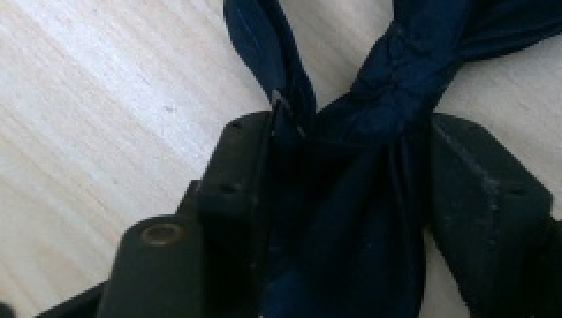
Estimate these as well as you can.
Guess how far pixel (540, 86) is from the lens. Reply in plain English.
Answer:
About 10 cm from the camera.
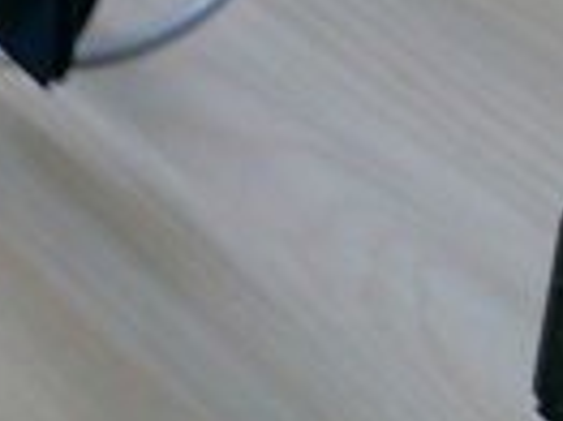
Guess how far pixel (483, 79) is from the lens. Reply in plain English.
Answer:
About 28 cm from the camera.
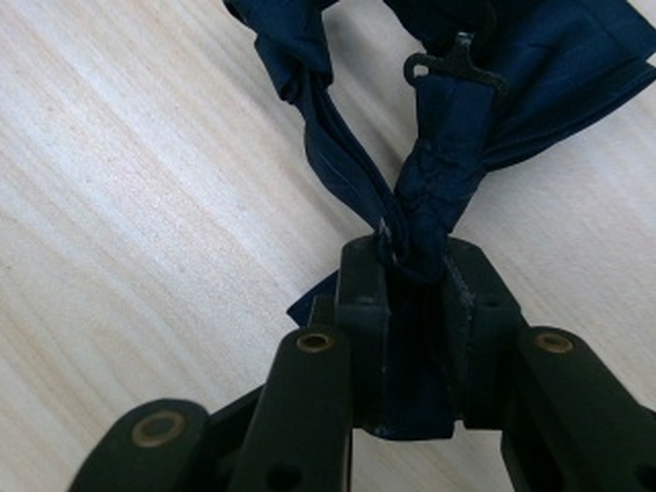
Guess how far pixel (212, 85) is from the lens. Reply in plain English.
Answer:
About 12 cm from the camera.
